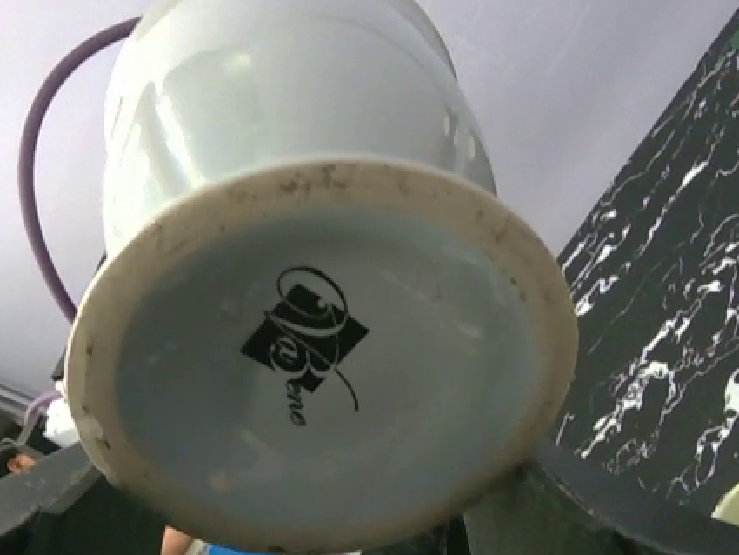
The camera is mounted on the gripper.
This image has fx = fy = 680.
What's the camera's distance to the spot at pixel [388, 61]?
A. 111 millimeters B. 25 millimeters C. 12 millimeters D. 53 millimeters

A

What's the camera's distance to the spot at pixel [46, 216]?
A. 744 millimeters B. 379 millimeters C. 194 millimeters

A

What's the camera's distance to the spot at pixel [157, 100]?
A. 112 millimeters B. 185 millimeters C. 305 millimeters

A

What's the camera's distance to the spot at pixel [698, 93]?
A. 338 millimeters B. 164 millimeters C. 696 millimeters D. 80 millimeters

C

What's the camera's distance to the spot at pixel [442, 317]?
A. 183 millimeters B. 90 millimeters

B

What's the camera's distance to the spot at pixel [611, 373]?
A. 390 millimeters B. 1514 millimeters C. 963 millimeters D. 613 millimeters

D

